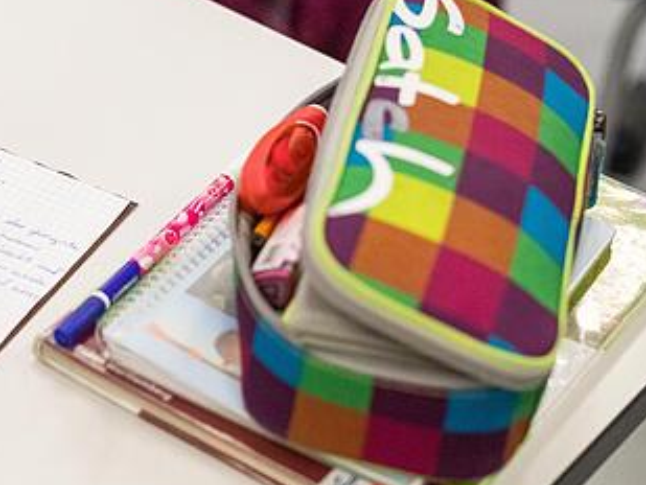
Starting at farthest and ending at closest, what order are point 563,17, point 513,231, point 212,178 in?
point 563,17 > point 212,178 > point 513,231

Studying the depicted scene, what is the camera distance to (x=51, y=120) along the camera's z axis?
3.53 feet

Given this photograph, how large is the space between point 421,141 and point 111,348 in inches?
7.2

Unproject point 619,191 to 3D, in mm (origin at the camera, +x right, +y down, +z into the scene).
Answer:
(164, -29, 1057)

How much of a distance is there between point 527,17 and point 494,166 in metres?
1.38

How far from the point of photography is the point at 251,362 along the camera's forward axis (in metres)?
0.87

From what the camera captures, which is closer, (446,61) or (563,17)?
(446,61)

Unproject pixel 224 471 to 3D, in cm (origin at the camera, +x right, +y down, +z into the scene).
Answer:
(-5, 11, 89)

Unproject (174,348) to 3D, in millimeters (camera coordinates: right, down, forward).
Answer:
(-73, 52, 917)

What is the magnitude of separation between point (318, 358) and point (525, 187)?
0.14m

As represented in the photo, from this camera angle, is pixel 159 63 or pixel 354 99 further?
pixel 159 63

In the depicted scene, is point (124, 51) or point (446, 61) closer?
point (446, 61)

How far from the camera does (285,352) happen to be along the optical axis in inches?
33.3

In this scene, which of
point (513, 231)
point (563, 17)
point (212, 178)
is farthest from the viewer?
point (563, 17)

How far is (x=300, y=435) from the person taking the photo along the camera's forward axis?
872 mm

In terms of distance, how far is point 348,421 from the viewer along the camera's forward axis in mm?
856

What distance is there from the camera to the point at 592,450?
3.07 ft

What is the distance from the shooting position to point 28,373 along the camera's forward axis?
924mm

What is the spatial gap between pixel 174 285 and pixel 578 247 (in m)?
0.21

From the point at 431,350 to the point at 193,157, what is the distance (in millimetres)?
285

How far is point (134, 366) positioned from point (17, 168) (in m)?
0.18

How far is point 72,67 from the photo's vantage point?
3.65ft

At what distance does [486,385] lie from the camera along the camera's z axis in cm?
84
